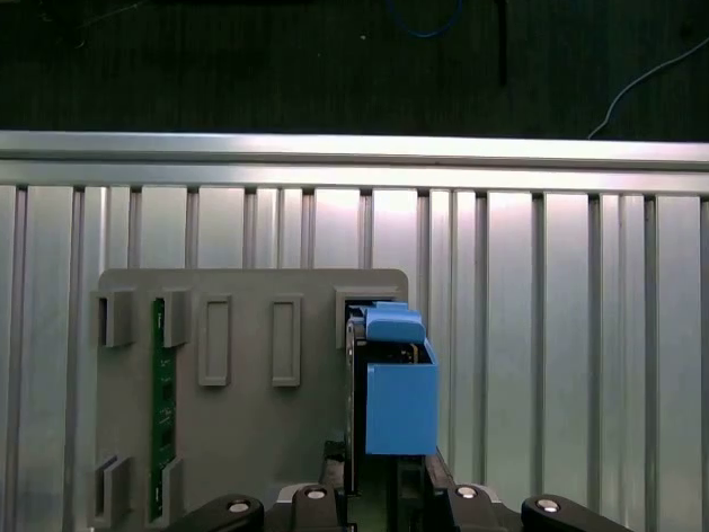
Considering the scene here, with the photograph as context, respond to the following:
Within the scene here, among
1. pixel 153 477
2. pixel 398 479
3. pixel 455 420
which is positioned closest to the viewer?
pixel 398 479

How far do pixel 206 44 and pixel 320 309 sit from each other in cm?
108.5

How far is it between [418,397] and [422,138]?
228mm

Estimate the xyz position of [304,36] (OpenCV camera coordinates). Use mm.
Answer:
(-126, -586, 1136)

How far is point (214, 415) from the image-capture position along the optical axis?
11.48 inches

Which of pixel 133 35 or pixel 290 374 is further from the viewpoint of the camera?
pixel 133 35

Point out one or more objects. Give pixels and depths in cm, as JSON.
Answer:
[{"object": "disk", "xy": [399, 401], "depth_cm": 11.9}]

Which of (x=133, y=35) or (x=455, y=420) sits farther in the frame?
(x=133, y=35)

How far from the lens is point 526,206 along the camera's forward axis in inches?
12.16

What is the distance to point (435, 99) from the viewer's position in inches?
44.81

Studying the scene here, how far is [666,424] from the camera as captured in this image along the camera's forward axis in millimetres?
305

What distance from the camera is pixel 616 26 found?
3.809 feet

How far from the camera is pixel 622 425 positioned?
12.00 inches

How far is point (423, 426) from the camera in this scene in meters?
0.118

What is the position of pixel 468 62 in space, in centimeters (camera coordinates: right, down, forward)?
(29.3, -52.3, 114.4)

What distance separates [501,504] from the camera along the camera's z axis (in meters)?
0.108

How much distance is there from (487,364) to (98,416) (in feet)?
0.864

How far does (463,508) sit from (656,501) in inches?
11.51
